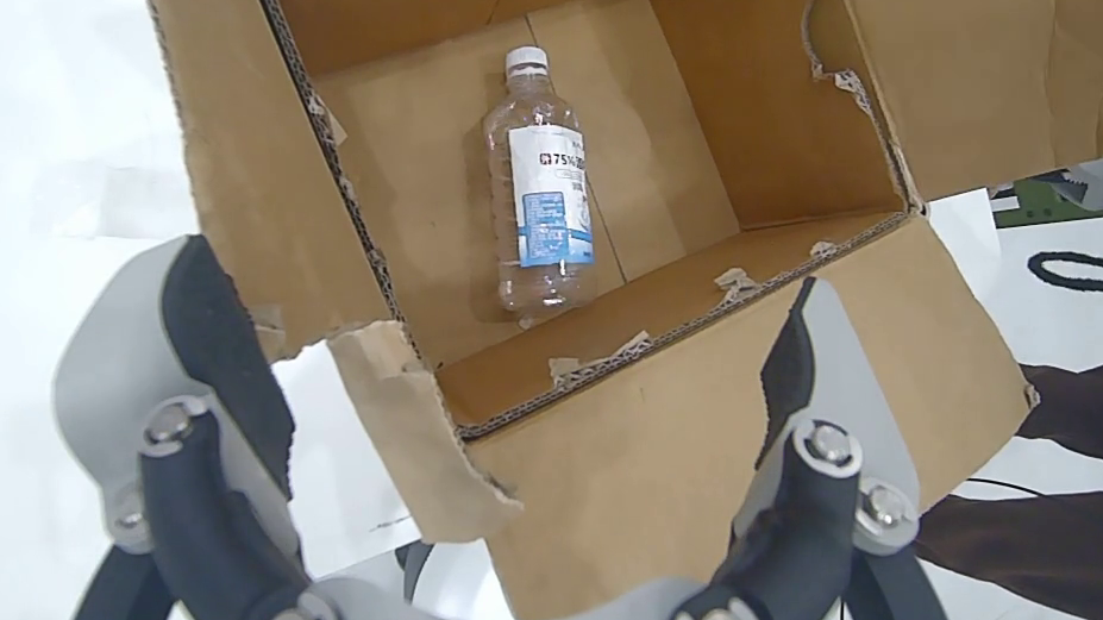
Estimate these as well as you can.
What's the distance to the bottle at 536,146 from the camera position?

It's about 36.8 cm away.

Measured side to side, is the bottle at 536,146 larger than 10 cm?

No.

